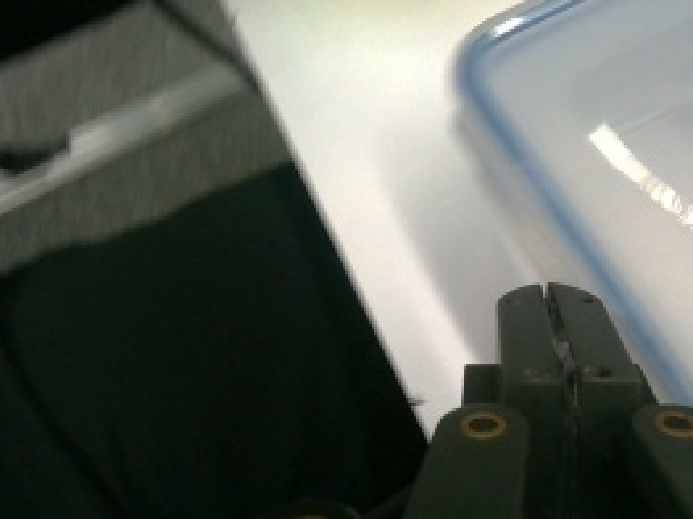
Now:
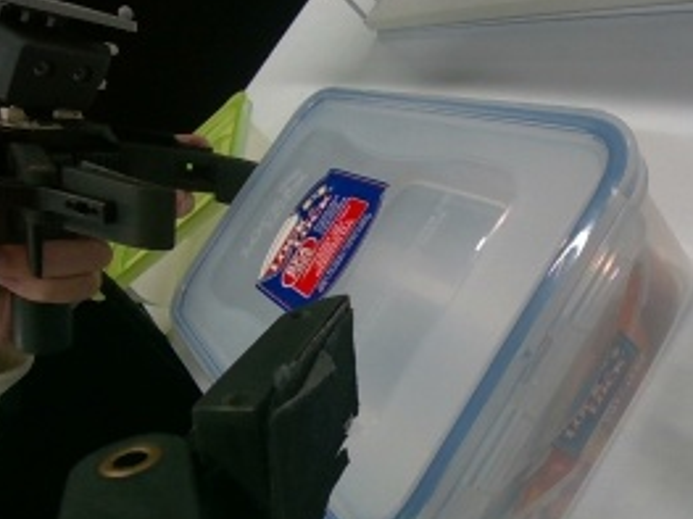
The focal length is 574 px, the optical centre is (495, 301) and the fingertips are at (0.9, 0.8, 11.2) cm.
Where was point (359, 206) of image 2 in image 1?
out of view
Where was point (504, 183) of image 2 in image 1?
out of view
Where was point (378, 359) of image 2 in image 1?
out of view
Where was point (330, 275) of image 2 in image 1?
out of view
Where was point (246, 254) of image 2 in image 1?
[676, 99]
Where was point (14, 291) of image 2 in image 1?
out of view
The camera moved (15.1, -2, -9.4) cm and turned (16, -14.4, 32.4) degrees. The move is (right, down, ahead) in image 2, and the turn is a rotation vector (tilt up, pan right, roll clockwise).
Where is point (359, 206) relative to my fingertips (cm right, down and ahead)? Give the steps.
Match in image 1: out of view, so can't triangulate
Estimated depth: about 18.2 cm
Right of the camera = (x - centre x) * depth / focal length = (359 - 495) * 18.2 / 574 = -4.3 cm
Down from the camera = (y - centre y) * depth / focal length = (206 - 301) * 18.2 / 574 = -3.0 cm
Offset = (right, down, depth) - fingertips = (-4.3, -3.0, 18.2) - (0.9, 0.8, 11.2) = (-5.2, -3.8, 7.0) cm
Would the fingertips close on that exact spot? no
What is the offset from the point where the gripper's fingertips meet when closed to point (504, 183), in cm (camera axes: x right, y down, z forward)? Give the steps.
Match in image 1: out of view, so can't triangulate
Estimated depth: about 14.8 cm
Right of the camera = (x - centre x) * depth / focal length = (504 - 495) * 14.8 / 574 = 0.2 cm
Down from the camera = (y - centre y) * depth / focal length = (183 - 301) * 14.8 / 574 = -3.0 cm
Offset = (right, down, depth) - fingertips = (0.2, -3.0, 14.8) - (0.9, 0.8, 11.2) = (-0.7, -3.8, 3.6) cm
Would the fingertips close on that exact spot? no
